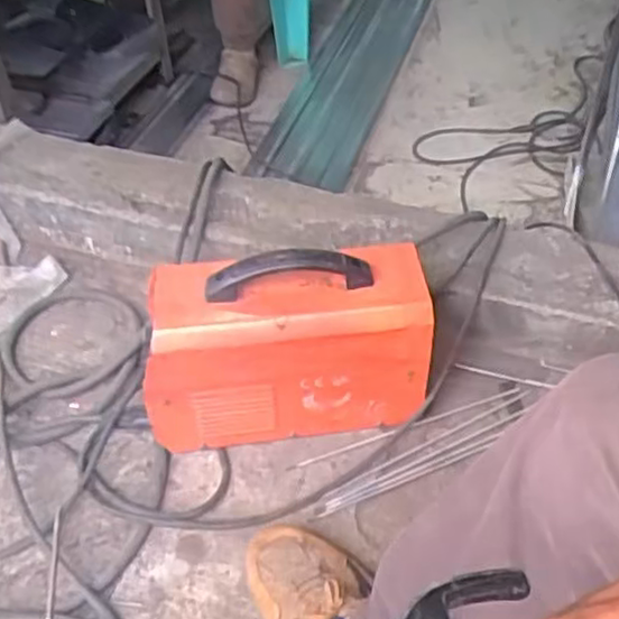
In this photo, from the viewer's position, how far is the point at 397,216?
3.508 ft

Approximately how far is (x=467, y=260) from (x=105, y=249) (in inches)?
21.33

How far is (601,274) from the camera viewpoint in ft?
3.233

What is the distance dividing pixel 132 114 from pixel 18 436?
1109mm

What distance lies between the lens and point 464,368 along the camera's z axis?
1007mm

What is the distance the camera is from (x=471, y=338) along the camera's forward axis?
40.88 inches

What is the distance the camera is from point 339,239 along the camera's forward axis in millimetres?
1070

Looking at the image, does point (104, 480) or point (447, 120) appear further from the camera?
point (447, 120)

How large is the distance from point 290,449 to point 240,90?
3.916 feet

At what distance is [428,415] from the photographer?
97.5 centimetres

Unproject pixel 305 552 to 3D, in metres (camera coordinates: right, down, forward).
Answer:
(-0.004, 0.254, 0.809)

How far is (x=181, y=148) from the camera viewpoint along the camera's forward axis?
6.268 ft

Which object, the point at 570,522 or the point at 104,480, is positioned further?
the point at 104,480

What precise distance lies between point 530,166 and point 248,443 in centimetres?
111.6

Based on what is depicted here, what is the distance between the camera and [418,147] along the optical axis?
71.19 inches

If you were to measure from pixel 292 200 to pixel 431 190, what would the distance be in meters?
0.708

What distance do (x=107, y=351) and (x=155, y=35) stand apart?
1.101 meters

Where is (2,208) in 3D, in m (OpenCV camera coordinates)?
(-0.463, -0.154, 1.169)

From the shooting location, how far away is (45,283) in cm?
113.6

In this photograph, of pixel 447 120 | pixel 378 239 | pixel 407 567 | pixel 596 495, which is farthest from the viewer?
pixel 447 120

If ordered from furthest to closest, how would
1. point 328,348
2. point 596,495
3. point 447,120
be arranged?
1. point 447,120
2. point 328,348
3. point 596,495

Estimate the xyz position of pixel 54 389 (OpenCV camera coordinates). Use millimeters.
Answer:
(-342, 107, 1045)

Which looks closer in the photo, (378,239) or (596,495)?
(596,495)
